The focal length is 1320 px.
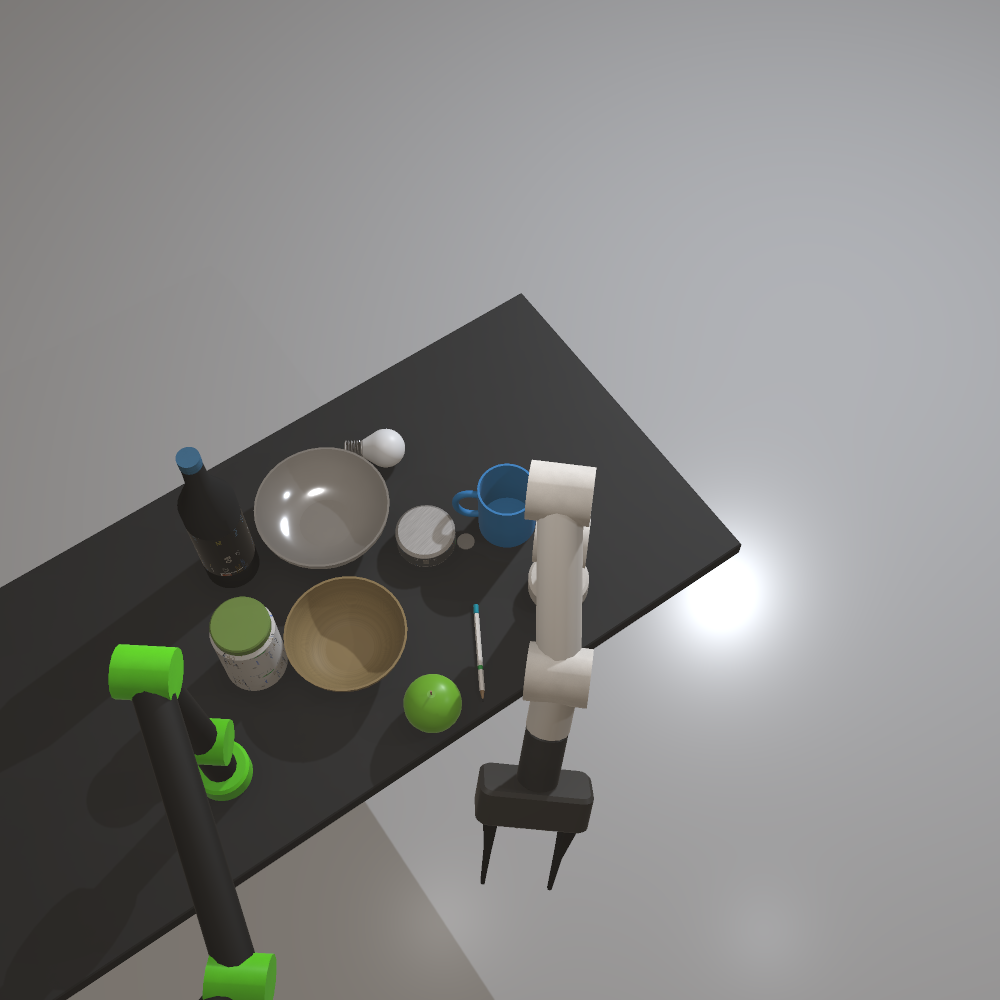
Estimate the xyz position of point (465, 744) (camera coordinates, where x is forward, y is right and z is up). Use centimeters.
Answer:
(249.3, -6.5, -46.1)

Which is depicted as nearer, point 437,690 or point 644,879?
point 437,690

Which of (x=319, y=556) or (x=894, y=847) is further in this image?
(x=894, y=847)

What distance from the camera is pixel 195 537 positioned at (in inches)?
68.32

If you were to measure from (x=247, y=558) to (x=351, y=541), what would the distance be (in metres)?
0.154

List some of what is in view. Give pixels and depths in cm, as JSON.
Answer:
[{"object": "jar", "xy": [248, 643], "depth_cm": 167.7}, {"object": "bowl", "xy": [345, 634], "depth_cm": 182.5}]

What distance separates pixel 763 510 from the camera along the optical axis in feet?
8.947

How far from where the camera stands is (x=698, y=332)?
294.2 centimetres

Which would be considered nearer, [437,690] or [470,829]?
[437,690]

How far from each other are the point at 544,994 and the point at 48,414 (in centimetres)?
158.3

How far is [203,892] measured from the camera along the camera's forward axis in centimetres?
131.3

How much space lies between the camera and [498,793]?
1.470 meters

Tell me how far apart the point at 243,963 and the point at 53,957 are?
0.450 meters

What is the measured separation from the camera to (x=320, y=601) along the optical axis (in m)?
1.818

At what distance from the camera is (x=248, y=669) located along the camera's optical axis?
5.632 feet

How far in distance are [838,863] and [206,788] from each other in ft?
4.062

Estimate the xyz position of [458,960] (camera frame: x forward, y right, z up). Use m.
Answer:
(2.308, -0.072, -0.804)

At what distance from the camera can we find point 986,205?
3110 mm
